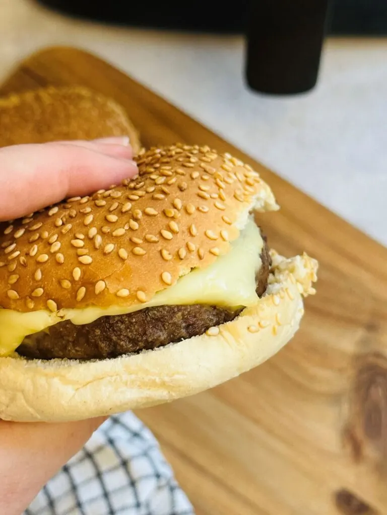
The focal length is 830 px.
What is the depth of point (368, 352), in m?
0.40
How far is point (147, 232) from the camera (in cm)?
27.9
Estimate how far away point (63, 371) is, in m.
0.28
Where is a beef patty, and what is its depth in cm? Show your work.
Location: (132, 328)
Opposite edges: (19, 353), (262, 293)
Span in the image = √((262 - 19)² + (353 - 293)²) = 250 px
Physical span ≈ 8.5 cm
Distance from the camera = focal length · physical span / span in the image = 830 · 8.5 / 250 = 28.2 cm
